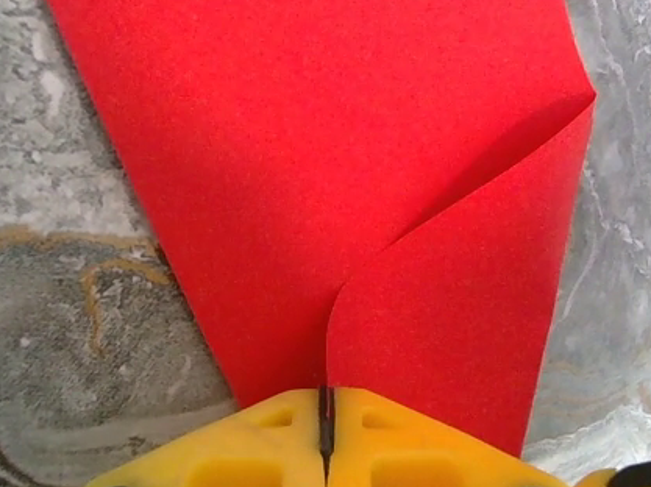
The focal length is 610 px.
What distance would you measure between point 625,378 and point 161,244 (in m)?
0.140

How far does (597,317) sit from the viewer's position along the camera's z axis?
154 millimetres

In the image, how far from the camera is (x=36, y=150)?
0.231 ft

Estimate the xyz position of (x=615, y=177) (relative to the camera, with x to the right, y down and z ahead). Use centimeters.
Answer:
(7.0, -1.6, 14.8)

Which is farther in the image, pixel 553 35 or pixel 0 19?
pixel 553 35

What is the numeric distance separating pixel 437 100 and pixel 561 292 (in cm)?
6.2

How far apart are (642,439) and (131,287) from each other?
0.539 feet

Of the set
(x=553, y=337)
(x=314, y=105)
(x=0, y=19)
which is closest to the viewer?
(x=0, y=19)

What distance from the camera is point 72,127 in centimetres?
7.2

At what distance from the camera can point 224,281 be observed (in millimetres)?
88

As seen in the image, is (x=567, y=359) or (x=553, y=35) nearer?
(x=553, y=35)

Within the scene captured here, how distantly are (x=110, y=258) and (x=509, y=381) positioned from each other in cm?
8.7

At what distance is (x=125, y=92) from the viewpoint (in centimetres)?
7.4

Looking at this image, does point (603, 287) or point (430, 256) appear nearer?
point (430, 256)

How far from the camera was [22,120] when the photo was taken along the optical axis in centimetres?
6.9

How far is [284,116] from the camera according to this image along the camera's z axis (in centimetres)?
8.9

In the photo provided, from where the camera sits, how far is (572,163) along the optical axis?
12.9 centimetres

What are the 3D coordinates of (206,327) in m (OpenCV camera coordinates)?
(-0.017, 0.012, 0.088)

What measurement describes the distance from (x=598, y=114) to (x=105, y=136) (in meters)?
0.111

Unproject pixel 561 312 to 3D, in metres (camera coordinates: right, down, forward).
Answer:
(0.055, 0.016, 0.144)

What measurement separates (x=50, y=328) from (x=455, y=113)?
74 mm

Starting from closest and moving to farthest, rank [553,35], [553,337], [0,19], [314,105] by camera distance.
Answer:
[0,19], [314,105], [553,35], [553,337]

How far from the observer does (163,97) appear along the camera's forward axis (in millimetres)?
77
